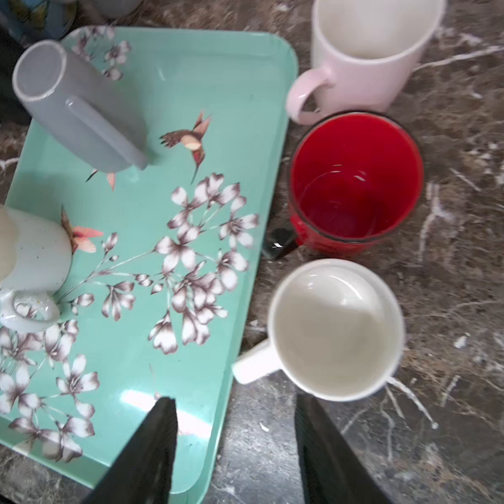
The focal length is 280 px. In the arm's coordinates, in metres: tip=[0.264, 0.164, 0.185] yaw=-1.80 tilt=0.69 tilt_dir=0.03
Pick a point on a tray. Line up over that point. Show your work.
Tray: pixel (217, 87)
Going straight down, the gripper lands at: (267, 361)
Offset right in the picture: about -0.058 m
Offset up in the picture: about 0.260 m
Picture right, in the arm's axes = (cos(yaw), sin(yaw)) = (cos(-1.80), sin(-1.80)) = (-0.227, -0.974)
Picture up, in the arm's axes = (-sin(yaw), cos(yaw)) = (0.974, -0.227)
Move = offset right * picture right + offset up * picture up = -0.058 * (-0.227, -0.974) + 0.260 * (0.974, -0.227) = (0.266, -0.003) m
Goal = tip + move = (0.264, 0.164) + (0.266, -0.003) = (0.530, 0.161) m
Distance to move = sqrt(0.266^2 + (-0.003)^2) = 0.266 m
Lined up before moving (within 0.02 m)? 0.266 >= 0.02, so no
